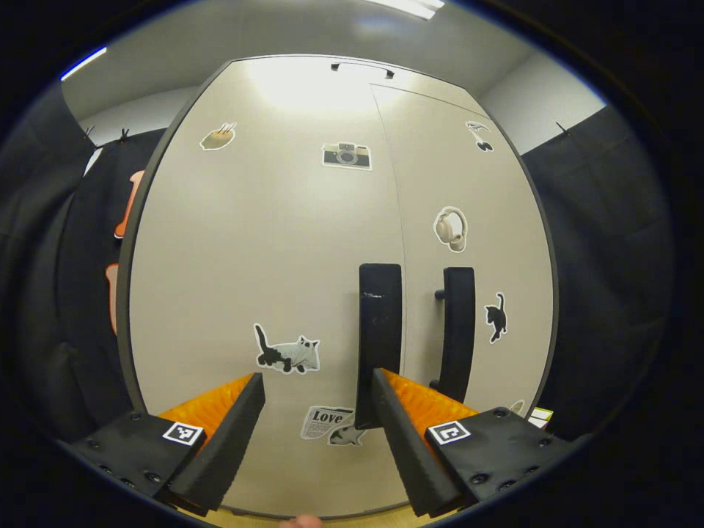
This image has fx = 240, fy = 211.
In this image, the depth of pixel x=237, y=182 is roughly 180mm.
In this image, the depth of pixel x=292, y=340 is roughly 169mm.
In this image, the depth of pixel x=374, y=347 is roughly 148mm.
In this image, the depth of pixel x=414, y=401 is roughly 103mm.
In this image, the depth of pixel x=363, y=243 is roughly 195mm.
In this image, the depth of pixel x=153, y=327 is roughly 140mm.
